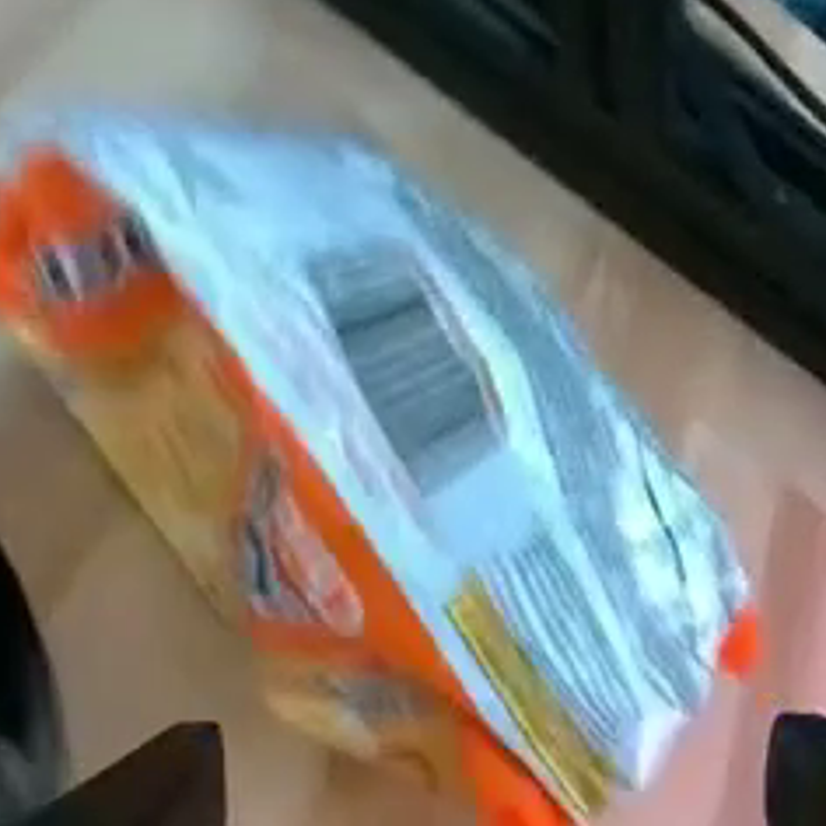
I'm about to grab the food packet. How wide is it? (Unit: cm)
6.6 centimetres
Along whichever side is longest, how long is the food packet? (Unit: cm)
10.0 centimetres
From this vantage point, how far off is the food packet? (Unit: cm)
12.7 centimetres
